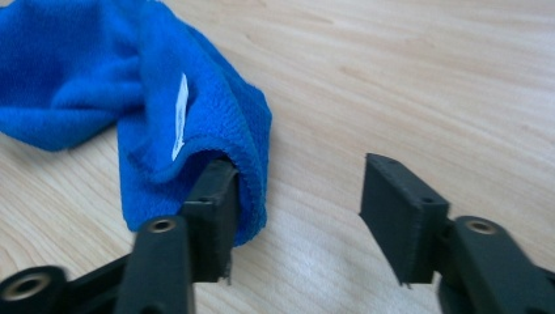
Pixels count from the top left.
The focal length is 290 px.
The surface at (360, 132) and the surface at (546, 237) sit about 10.0 cm from each other.
Checking the surface at (348, 225) against the surface at (422, 18), the one with less depth is the surface at (348, 225).
In this photo, of the surface at (181, 219) and the surface at (487, 81), the more distant one is the surface at (487, 81).
Looking at the surface at (546, 237) and the surface at (414, 15), the camera sits closer to the surface at (546, 237).
